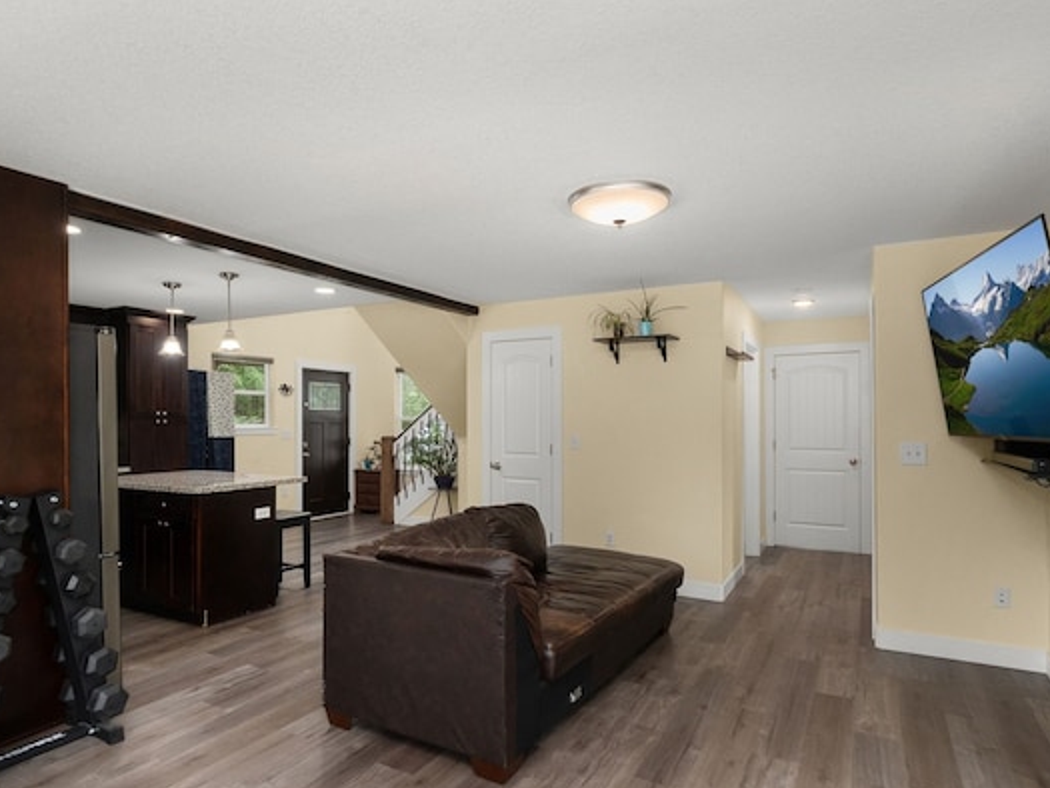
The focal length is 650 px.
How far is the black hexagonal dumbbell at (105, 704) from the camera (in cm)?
274.9
